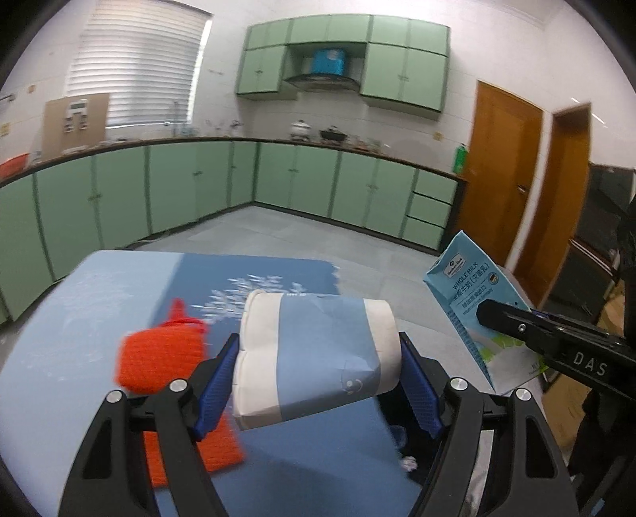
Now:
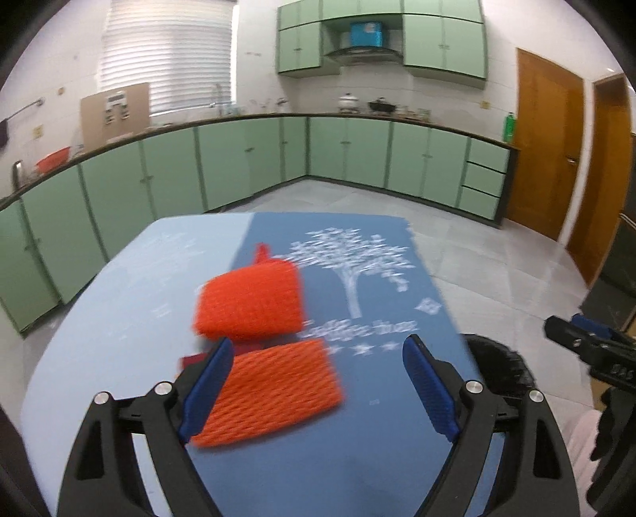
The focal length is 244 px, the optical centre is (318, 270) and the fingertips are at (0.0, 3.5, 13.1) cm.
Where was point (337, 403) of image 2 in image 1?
[240, 460]
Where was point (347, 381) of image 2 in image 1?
[248, 442]
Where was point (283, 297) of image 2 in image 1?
[187, 362]
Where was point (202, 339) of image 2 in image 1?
[124, 390]
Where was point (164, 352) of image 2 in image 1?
[94, 398]
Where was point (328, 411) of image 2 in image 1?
[232, 466]
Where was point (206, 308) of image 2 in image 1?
[124, 364]
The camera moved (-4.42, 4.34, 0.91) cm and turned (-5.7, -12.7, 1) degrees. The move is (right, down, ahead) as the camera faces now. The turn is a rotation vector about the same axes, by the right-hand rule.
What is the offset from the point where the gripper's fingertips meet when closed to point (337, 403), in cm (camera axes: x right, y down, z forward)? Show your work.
Match in image 1: (240, 460)
Lens distortion: too large to triangulate
Depth ≈ 17.5 cm
Right of the camera ≈ 1.6 cm
Down from the camera ≈ 10.6 cm
Offset = (right, down, depth) - fingertips = (1.6, 10.6, 17.5) - (0.0, 3.5, 13.1) = (1.6, 7.1, 4.4) cm
Between the fingers? no
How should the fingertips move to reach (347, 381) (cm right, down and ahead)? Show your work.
Match in image 1: (248, 442)
Lens distortion: too large to triangulate
Depth ≈ 20.4 cm
Right of the camera ≈ 2.6 cm
Down from the camera ≈ 10.1 cm
Offset = (right, down, depth) - fingertips = (2.6, 10.1, 20.4) - (0.0, 3.5, 13.1) = (2.6, 6.6, 7.3) cm
Between the fingers? no
